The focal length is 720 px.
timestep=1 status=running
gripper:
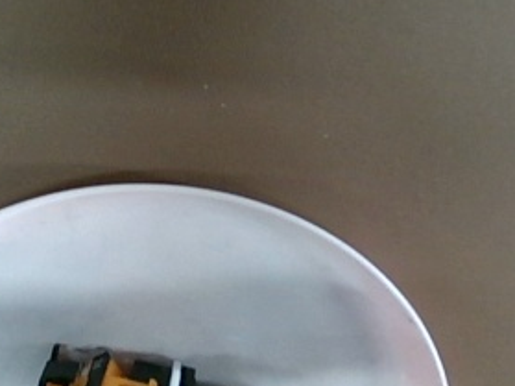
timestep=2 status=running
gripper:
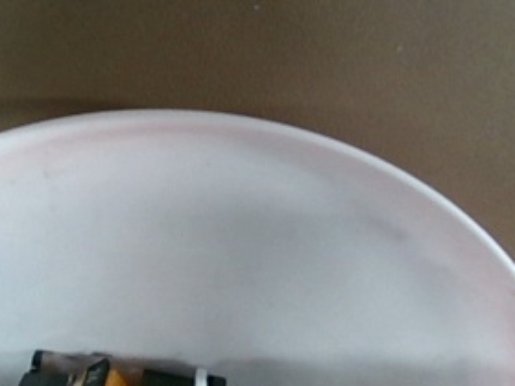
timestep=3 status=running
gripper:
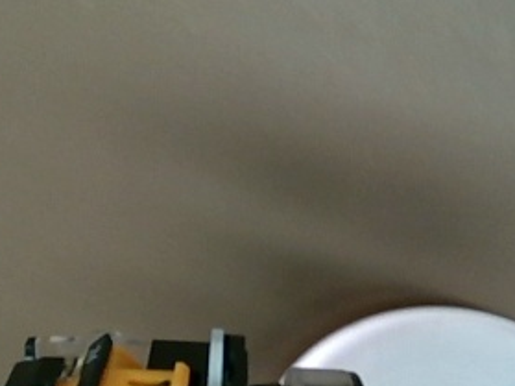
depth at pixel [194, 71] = 35.3cm.
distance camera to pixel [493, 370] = 35.1cm.
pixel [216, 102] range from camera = 35.4cm.
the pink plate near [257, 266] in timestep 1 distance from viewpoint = 20.6cm.
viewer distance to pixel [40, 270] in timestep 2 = 14.9cm.
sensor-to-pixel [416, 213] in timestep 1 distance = 20.9cm.
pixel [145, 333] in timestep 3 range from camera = 38.2cm.
